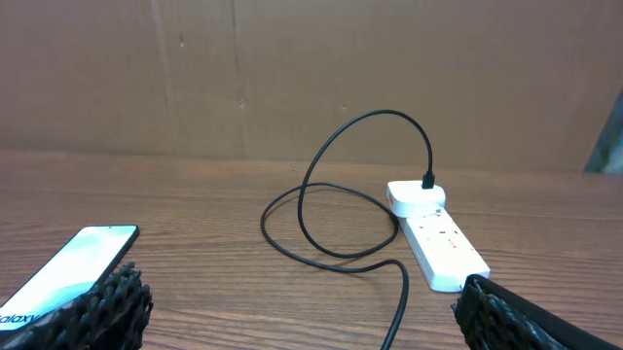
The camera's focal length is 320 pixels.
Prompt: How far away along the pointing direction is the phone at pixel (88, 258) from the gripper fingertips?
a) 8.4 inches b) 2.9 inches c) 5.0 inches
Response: a

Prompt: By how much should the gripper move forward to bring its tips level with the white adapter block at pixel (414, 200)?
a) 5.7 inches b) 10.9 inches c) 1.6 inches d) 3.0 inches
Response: b

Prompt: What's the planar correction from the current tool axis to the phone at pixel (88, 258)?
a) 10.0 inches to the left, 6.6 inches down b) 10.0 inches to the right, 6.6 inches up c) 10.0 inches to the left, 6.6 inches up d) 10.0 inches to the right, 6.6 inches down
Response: a

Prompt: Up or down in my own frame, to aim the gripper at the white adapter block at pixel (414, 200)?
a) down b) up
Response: a

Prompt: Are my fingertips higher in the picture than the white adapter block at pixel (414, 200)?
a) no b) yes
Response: a

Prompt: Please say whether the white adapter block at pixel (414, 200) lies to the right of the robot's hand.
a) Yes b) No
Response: a

